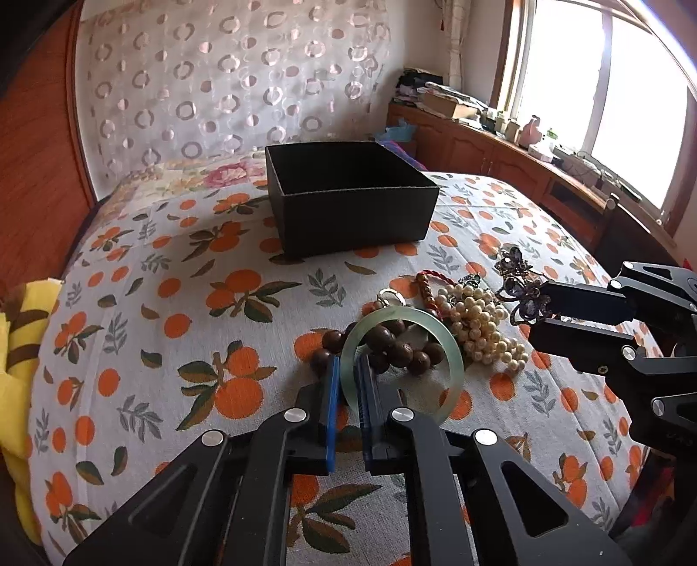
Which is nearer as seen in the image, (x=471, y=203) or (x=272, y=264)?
(x=272, y=264)

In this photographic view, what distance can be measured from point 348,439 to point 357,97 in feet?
7.421

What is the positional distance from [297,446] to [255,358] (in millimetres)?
87

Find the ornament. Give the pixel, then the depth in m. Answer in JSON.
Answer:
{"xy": [523, 288], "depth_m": 0.111}

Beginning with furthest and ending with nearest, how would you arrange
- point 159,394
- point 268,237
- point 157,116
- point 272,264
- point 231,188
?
point 157,116
point 231,188
point 268,237
point 272,264
point 159,394

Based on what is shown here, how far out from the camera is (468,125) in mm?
1318

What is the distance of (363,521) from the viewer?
9.1cm

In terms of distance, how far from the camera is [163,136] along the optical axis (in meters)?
1.310

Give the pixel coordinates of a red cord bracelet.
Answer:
[425, 283]

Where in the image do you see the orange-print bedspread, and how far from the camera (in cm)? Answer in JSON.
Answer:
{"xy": [174, 305], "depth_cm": 16.3}

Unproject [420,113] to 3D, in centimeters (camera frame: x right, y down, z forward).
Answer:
(52.7, -133.1, 156.5)

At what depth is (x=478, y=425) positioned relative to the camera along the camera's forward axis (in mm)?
127

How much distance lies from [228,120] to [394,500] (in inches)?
83.77

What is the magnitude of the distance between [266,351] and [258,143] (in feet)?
6.783

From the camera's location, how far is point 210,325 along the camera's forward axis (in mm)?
156

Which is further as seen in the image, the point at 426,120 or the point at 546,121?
the point at 426,120

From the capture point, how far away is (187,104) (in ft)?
4.056

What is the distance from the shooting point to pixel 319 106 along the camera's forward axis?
1661 millimetres

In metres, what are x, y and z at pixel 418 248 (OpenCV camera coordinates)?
(0.063, -0.043, 0.231)

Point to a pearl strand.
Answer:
[479, 327]

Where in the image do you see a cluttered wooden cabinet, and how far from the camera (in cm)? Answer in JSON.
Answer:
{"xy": [503, 152], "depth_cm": 112.2}

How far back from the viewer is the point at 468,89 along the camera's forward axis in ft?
4.820

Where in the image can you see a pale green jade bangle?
(453, 362)
